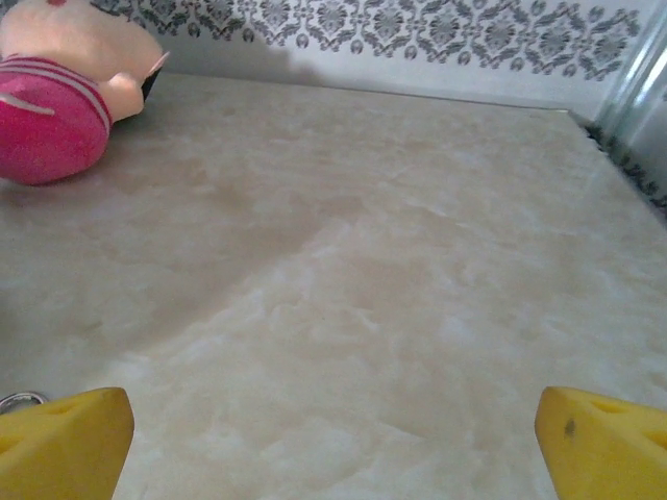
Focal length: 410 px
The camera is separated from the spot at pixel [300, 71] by 47 centimeters.
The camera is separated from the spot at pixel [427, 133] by 40 centimeters.
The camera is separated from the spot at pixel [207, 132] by 37 centimeters.
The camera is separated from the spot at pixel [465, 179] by 35 centimeters.
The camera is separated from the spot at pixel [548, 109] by 47 centimeters.
